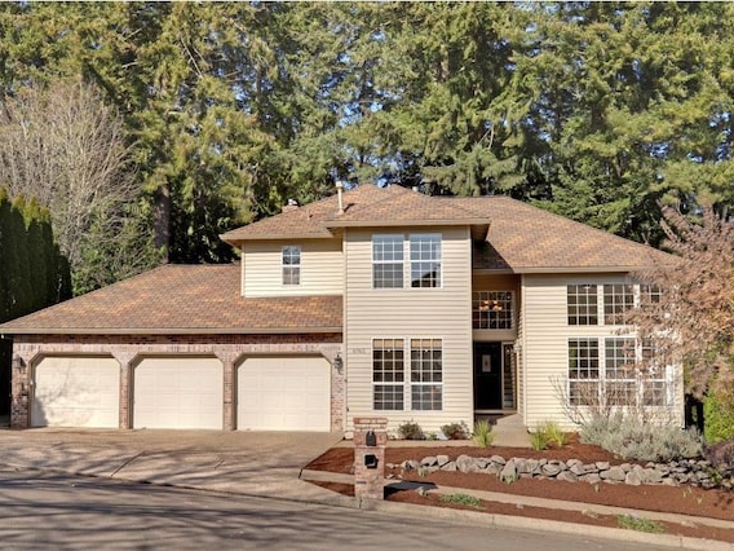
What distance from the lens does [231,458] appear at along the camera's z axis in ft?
50.4

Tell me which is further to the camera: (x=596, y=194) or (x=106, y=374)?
(x=596, y=194)

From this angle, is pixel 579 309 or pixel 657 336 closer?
pixel 657 336

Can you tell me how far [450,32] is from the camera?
34562mm

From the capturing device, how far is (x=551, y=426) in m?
17.0

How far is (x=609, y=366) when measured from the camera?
63.8 ft

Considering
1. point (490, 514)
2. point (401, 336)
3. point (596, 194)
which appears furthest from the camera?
point (596, 194)

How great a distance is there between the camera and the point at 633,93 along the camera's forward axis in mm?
33961

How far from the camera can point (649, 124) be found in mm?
31407

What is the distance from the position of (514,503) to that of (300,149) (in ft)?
80.3

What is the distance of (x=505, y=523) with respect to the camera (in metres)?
11.6

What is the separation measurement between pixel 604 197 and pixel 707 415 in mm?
15926

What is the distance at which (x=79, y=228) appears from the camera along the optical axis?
30.7m

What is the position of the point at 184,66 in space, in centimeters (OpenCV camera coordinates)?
(-791, -903, 3383)

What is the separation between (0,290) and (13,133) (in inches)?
371

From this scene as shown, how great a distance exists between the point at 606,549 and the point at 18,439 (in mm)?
12504

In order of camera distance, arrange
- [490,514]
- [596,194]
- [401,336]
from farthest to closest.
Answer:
[596,194] > [401,336] > [490,514]

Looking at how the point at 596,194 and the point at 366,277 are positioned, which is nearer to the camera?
the point at 366,277

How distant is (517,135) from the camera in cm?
3394

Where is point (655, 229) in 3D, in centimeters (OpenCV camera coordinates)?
(1181, -188, 3244)

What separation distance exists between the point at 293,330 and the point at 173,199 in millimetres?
18062

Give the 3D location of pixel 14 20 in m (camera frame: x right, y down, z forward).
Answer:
(-15.45, -11.19, 34.12)

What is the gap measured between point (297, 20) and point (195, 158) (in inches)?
408
